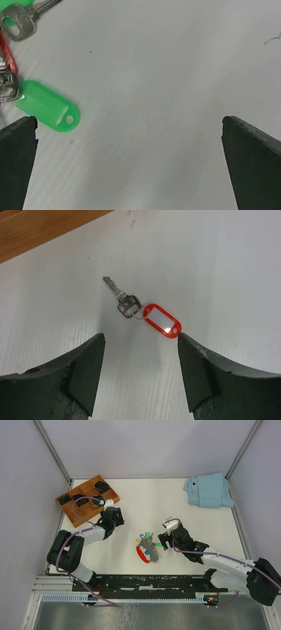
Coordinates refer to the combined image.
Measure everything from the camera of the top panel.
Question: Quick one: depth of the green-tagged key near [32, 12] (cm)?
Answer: 22.2

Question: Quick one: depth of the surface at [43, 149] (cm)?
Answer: 22.1

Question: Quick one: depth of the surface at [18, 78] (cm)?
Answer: 21.9

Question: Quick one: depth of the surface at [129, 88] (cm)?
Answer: 23.1

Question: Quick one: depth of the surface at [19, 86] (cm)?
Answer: 21.7

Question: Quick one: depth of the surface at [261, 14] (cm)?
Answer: 24.8

